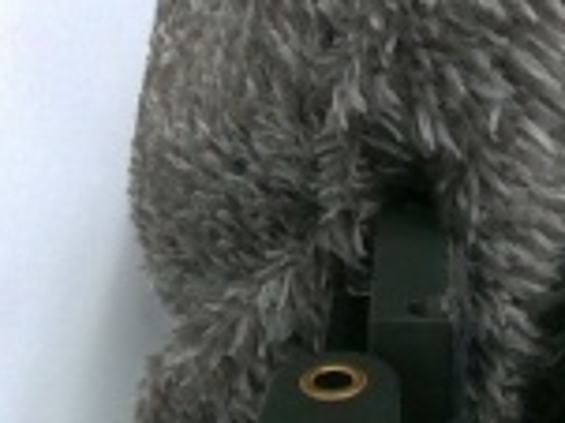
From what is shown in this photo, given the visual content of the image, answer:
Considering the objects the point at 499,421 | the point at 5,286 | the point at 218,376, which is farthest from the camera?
the point at 5,286

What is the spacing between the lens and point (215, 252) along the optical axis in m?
0.13

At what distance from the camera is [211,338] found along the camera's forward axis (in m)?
0.12

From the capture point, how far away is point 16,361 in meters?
0.25

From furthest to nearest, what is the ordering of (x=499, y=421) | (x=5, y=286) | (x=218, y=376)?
(x=5, y=286) → (x=218, y=376) → (x=499, y=421)

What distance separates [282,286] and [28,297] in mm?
167

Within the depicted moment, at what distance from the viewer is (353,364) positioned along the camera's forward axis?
0.07 meters

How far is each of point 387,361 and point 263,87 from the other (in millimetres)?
48

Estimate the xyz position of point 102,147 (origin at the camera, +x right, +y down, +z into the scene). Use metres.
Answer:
(-0.056, -0.020, 0.274)

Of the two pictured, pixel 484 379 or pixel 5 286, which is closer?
pixel 484 379

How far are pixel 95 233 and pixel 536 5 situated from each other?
0.646 ft

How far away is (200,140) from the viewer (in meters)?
0.12

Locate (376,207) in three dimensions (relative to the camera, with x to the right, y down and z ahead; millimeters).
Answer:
(11, 0, 95)

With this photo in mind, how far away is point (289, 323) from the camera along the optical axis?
104 mm

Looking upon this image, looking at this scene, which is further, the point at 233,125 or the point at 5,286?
the point at 5,286

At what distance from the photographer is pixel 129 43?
289mm

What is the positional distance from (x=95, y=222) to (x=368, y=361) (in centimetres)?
20.2

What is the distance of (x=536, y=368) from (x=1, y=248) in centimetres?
20.9

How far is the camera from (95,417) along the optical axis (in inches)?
9.41

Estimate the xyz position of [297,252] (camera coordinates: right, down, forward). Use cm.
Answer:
(0.2, 0.5, 10.9)

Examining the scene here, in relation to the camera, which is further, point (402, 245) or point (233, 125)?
point (233, 125)

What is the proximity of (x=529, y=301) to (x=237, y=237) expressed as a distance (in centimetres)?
4.9

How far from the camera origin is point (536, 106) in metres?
0.09
